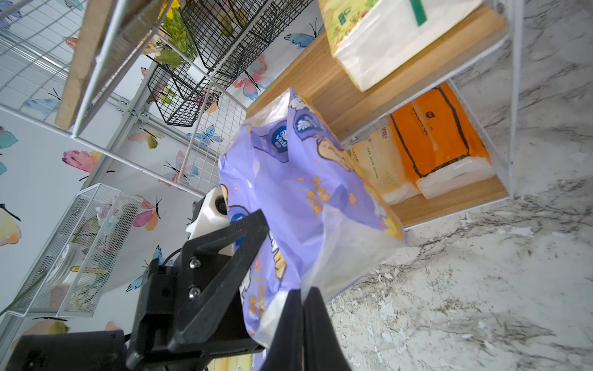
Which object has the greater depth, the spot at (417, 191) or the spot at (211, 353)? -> The spot at (417, 191)
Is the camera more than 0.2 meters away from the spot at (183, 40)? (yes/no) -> Yes
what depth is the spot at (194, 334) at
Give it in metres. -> 0.107 meters
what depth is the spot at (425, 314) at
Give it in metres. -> 0.295 meters
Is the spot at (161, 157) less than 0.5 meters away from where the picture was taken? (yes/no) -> No
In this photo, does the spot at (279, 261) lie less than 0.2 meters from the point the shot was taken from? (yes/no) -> Yes
